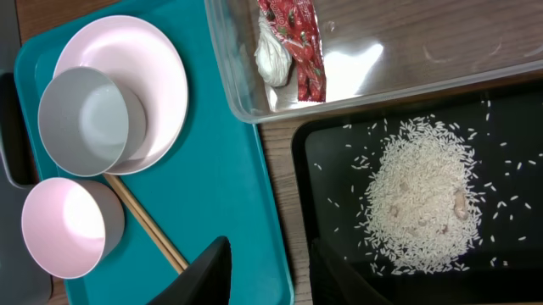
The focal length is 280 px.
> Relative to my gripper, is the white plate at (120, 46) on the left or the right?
Left.
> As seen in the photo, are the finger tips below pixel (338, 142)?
Yes.
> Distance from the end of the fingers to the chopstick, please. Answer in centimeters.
28.7 centimeters.
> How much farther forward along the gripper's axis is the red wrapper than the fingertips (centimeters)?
22.3 centimeters.
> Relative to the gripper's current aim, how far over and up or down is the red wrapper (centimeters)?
Right 2.0 centimeters and up 7.9 centimeters.
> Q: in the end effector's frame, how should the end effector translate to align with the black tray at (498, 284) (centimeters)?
Right 22.0 centimeters and down 15.5 centimeters.
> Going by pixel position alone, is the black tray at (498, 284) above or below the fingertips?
Below.
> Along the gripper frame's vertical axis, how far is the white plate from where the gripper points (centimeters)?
Up 5.0 centimeters.
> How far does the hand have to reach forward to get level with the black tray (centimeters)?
11.6 centimeters.
